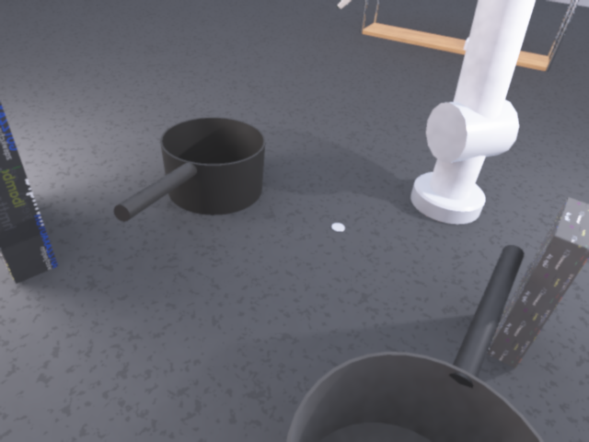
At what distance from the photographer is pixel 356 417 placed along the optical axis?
43.3cm

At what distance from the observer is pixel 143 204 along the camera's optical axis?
1.730ft

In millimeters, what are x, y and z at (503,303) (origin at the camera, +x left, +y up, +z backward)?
(-204, -80, -421)

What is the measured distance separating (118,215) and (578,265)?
49.1 cm

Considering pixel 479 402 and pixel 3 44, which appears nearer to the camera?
pixel 479 402

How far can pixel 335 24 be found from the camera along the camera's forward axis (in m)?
1.788

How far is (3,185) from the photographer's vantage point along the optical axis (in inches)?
19.21

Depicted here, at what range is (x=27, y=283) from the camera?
561mm

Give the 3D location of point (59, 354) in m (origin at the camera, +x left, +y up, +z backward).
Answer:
(0.262, -0.149, -0.482)

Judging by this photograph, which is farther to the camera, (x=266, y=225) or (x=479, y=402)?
(x=266, y=225)

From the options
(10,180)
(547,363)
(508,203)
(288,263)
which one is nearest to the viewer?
(10,180)

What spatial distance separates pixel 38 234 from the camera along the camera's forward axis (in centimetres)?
54.5

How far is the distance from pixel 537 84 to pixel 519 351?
1.165 metres

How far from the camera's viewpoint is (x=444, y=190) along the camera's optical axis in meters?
0.728

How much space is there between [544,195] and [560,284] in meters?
0.468

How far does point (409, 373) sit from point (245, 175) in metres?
0.402

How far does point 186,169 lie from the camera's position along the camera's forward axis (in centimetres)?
62.7
